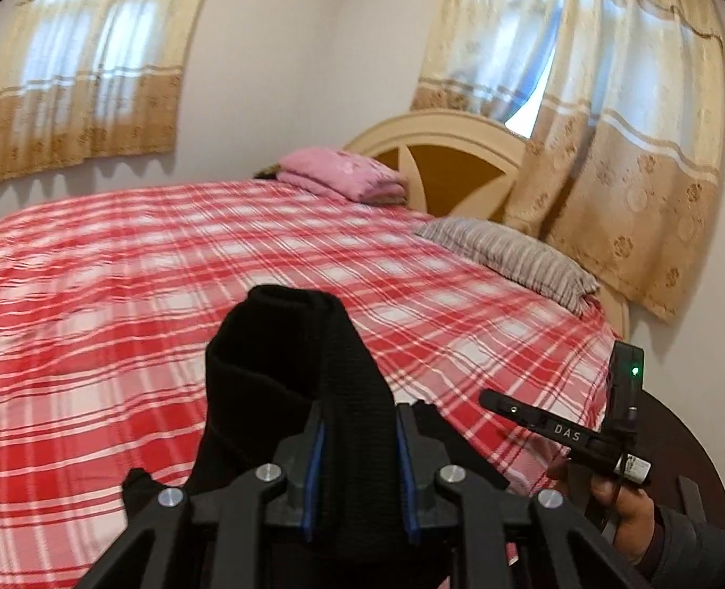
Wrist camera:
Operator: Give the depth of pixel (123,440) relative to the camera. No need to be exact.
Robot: As far as I can tell, pixel (123,440) is 8 inches from the camera.
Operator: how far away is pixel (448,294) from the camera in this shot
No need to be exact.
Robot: Relative to the camera, pixel (448,294) sits at a depth of 27 inches.
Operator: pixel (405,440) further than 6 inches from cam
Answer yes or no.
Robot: No
